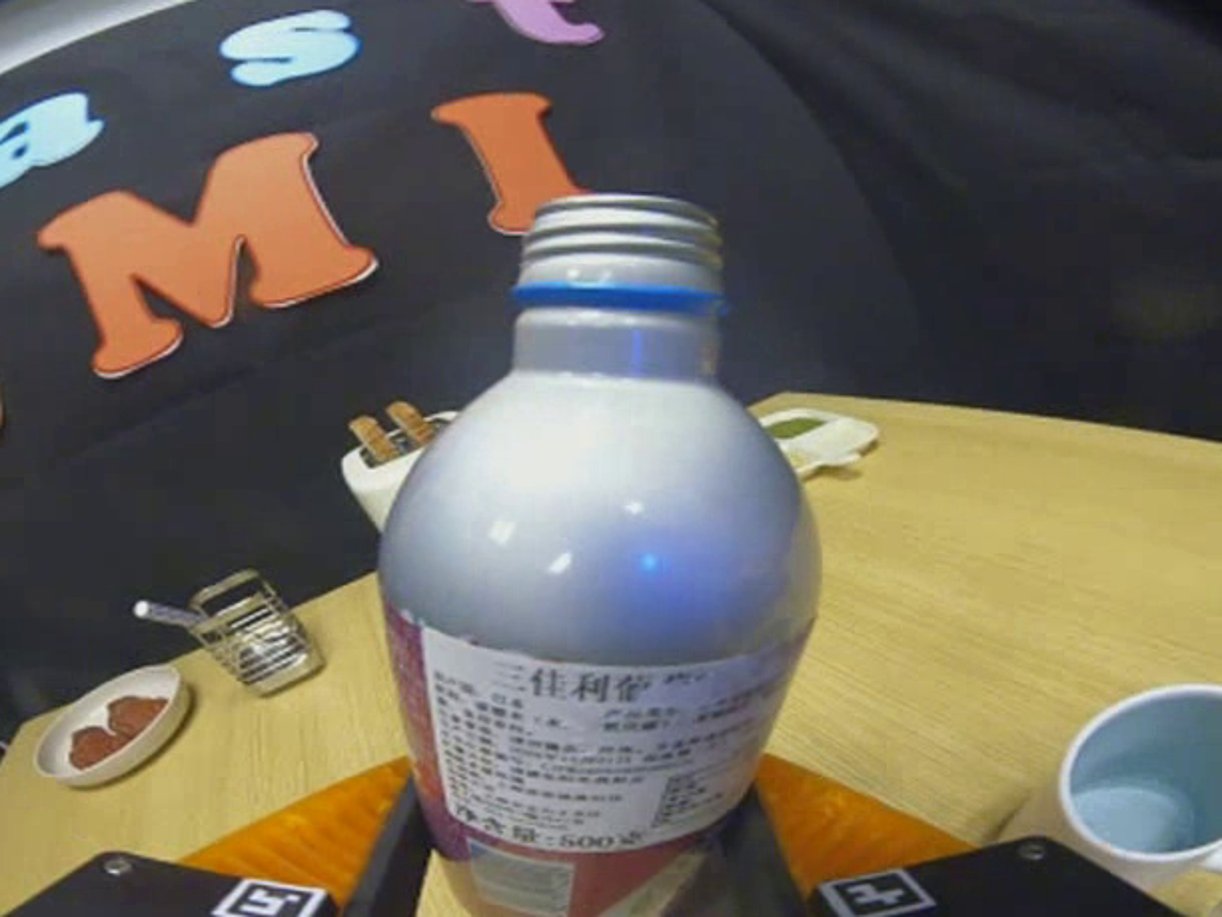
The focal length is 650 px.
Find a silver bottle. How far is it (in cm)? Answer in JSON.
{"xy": [600, 586], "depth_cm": 7.5}
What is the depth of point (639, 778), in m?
0.09
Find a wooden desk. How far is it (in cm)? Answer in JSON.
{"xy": [1055, 586], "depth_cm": 24.9}
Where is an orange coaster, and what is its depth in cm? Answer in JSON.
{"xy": [294, 836], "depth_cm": 10.1}
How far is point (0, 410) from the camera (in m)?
0.49
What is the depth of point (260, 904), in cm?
7.1
